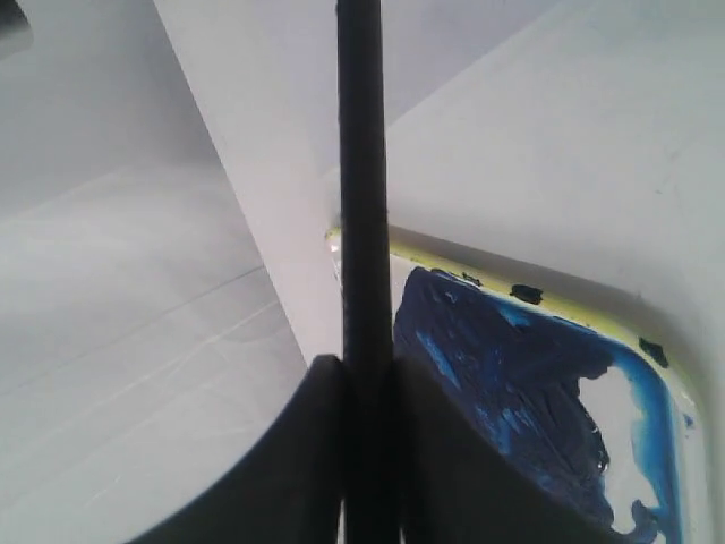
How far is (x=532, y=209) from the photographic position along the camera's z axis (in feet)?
0.717

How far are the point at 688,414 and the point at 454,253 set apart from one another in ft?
0.404

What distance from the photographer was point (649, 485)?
228 millimetres

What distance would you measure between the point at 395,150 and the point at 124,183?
41.2 cm

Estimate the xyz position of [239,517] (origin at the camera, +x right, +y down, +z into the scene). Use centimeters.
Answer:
(-1.4, 3.1, 6.4)

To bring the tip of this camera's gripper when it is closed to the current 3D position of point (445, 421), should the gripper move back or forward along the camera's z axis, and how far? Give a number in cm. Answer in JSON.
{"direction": "back", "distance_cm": 3.1}

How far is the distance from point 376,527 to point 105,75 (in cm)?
57.6

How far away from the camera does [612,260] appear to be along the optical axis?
19.5cm

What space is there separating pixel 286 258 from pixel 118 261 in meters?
0.202

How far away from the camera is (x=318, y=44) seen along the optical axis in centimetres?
31.2

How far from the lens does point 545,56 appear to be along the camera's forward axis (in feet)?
0.602

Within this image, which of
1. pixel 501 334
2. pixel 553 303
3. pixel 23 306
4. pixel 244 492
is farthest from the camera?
pixel 23 306

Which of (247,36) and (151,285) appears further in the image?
(151,285)

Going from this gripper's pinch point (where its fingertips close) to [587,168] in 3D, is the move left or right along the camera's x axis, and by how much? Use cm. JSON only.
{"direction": "right", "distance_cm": 7.4}

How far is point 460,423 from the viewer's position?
0.292 ft

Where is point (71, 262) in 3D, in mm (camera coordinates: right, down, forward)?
(-309, 17, 599)

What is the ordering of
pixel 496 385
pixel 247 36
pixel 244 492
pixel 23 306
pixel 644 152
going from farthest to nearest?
pixel 23 306, pixel 247 36, pixel 496 385, pixel 644 152, pixel 244 492

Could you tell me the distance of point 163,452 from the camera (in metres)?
0.665

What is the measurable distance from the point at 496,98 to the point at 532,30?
0.101ft

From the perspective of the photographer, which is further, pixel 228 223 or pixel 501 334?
pixel 228 223

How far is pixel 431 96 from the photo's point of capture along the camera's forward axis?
0.244 meters

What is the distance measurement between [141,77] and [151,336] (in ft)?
0.938

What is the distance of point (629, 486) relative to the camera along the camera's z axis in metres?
0.239

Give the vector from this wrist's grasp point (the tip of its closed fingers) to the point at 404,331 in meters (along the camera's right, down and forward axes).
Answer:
(0.027, 0.024, 0.248)

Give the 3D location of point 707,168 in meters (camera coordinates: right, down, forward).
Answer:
(0.094, -0.021, 0.153)

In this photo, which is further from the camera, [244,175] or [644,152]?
[244,175]

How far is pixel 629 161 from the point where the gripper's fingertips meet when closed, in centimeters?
11.3
